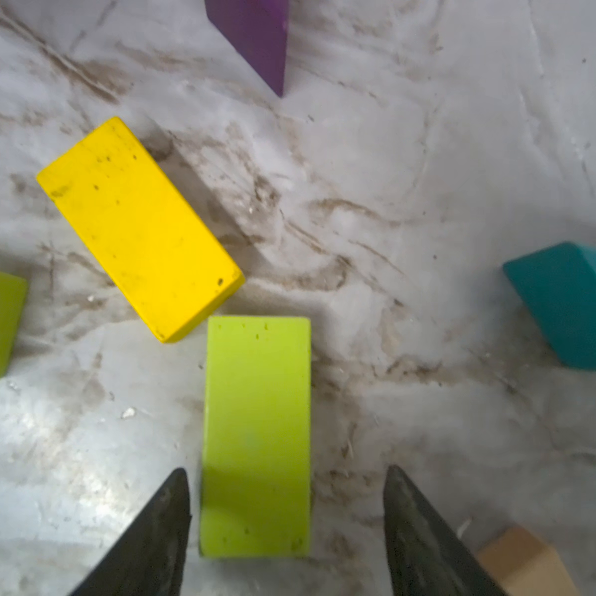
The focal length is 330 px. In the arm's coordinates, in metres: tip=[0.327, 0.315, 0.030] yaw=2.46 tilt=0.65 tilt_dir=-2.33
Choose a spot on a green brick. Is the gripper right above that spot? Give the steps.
Green brick: pixel (257, 412)
Going straight down, the gripper lands at: (290, 486)
Error right in the image: about -0.010 m
Error up in the image: about 0.020 m
Image right, in the arm's axes = (cos(yaw), sin(yaw)) = (cos(2.46), sin(2.46)) = (-0.777, 0.630)
Image up, in the arm's axes = (-sin(yaw), cos(yaw)) = (-0.630, -0.777)
Move = error right * image right + error up * image up = -0.010 * (-0.777, 0.630) + 0.020 * (-0.630, -0.777) = (-0.005, -0.022) m
Goal = tip + move = (0.327, 0.315) + (-0.005, -0.022) = (0.322, 0.293) m
Distance to move = sqrt((-0.005)^2 + (-0.022)^2) = 0.023 m
Lined up (within 0.02 m)? 0.023 >= 0.02, so no
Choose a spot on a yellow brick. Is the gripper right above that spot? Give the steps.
Yellow brick: pixel (137, 227)
Going straight down, the gripper lands at: (290, 486)
Error right in the image: about -0.045 m
Error up in the image: about 0.068 m
Image right, in the arm's axes = (cos(yaw), sin(yaw)) = (cos(2.46), sin(2.46)) = (-0.777, 0.630)
Image up, in the arm's axes = (-sin(yaw), cos(yaw)) = (-0.630, -0.777)
Move = error right * image right + error up * image up = -0.045 * (-0.777, 0.630) + 0.068 * (-0.630, -0.777) = (-0.008, -0.081) m
Goal = tip + move = (0.327, 0.315) + (-0.008, -0.081) = (0.319, 0.234) m
Distance to move = sqrt((-0.008)^2 + (-0.081)^2) = 0.081 m
Lined up (within 0.02 m)? 0.081 >= 0.02, so no
